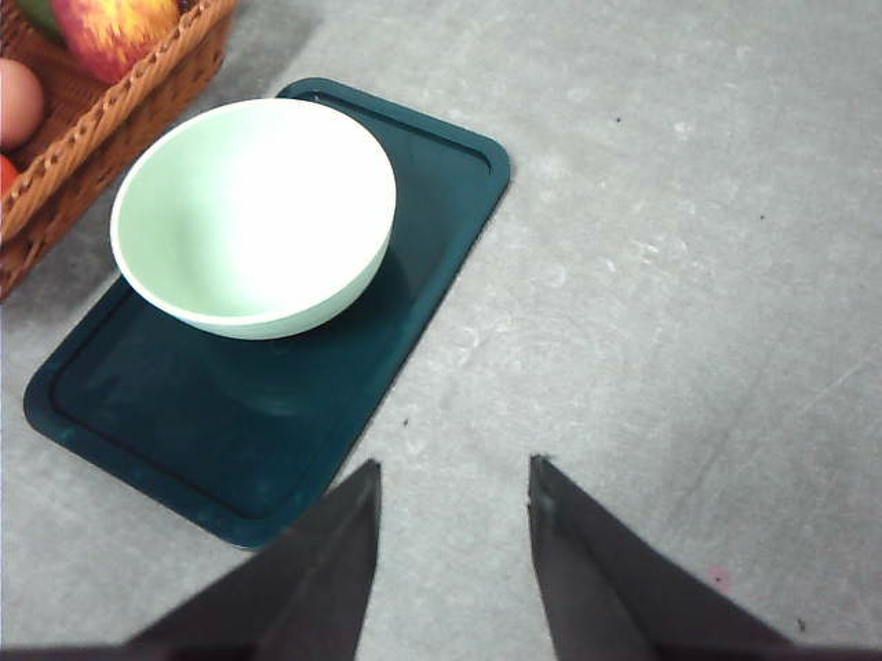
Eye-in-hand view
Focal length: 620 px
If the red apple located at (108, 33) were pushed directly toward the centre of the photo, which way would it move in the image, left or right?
right

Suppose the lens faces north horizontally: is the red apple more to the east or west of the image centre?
west

